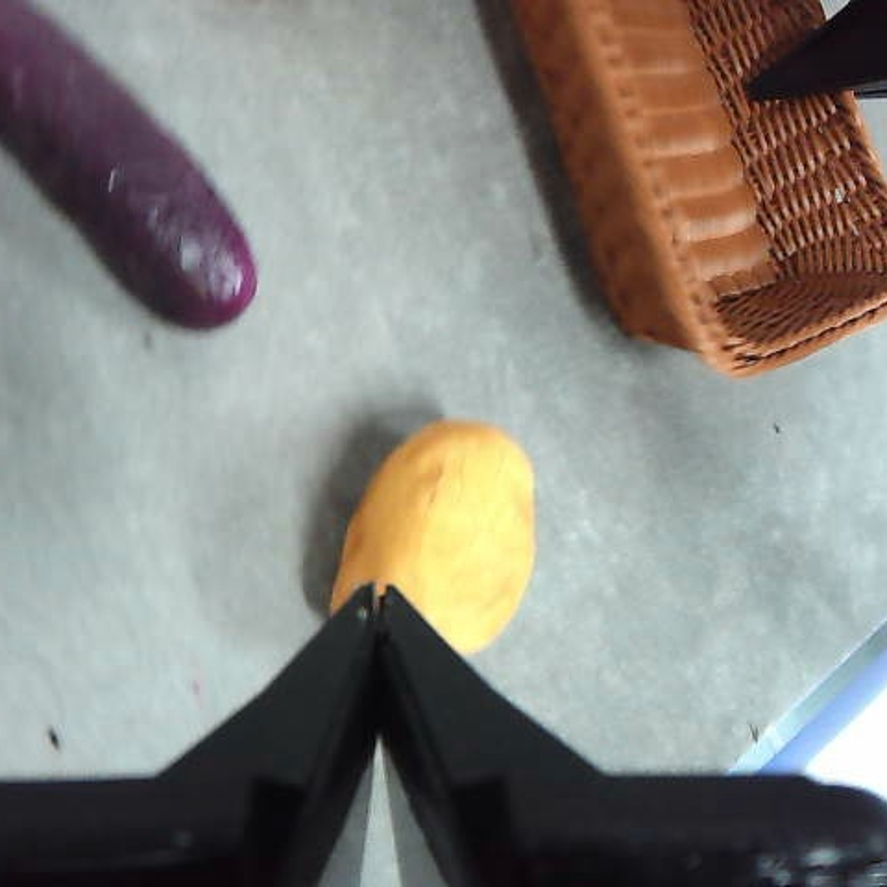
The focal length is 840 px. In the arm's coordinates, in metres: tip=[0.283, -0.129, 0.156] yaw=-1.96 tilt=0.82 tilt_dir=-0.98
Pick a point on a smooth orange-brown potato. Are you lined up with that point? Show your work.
Smooth orange-brown potato: at (438, 525)
Going straight down, the gripper lands at: (130, 657)
Error right in the image ≈ 0.078 m
Error up in the image ≈ 0.039 m
Image right, in the arm's axes = (cos(yaw), sin(yaw)) = (cos(-1.96), sin(-1.96)) = (-0.379, -0.925)
Image up, in the arm's axes = (-sin(yaw), cos(yaw)) = (0.925, -0.379)
Move = error right × image right + error up × image up = 0.078 × (-0.379, -0.925) + 0.039 × (0.925, -0.379) = (0.007, -0.087) m
New position = tip + move = (0.283, -0.129) + (0.007, -0.087) = (0.290, -0.216) m
Distance to move = √(0.007² + (-0.087)²) = 0.087 m
Lined up (within 0.02 m)? 0.087 ≥ 0.02, so no
